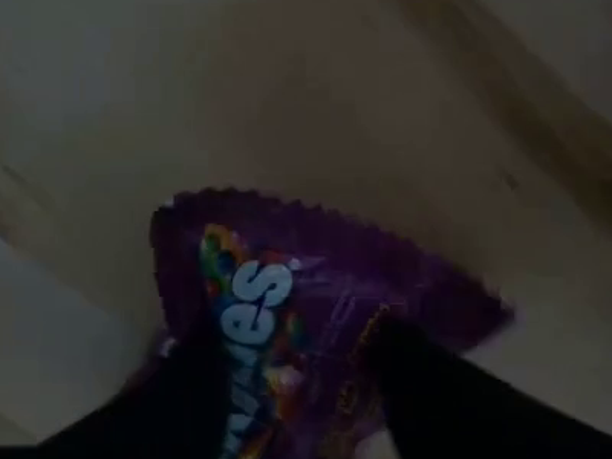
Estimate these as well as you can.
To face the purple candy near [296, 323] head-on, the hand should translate 0.2 inches to the left and 0.4 inches up.
